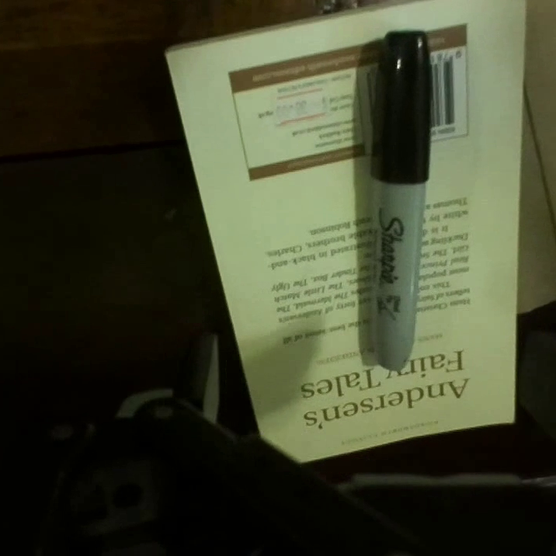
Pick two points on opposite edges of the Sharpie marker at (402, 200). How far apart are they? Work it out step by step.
Real size ≈ 1.8 cm
Edge pixels: (375, 200), (425, 201)
Size in the image = √((425 − 375)² + (201 − 200)²) = 50 px
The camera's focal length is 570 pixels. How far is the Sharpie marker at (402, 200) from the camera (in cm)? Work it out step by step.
Distance from the camera = focal length × real size / size in the image = 570 × 1.8 / 50 = 20.5 cm
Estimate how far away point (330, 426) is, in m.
0.277
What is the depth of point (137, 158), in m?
0.230
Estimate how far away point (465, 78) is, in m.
0.207
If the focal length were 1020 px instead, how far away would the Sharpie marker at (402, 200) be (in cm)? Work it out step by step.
Distance from the camera = focal length × real size / size in the image = 1020 × 1.8 / 50 = 36.7 cm
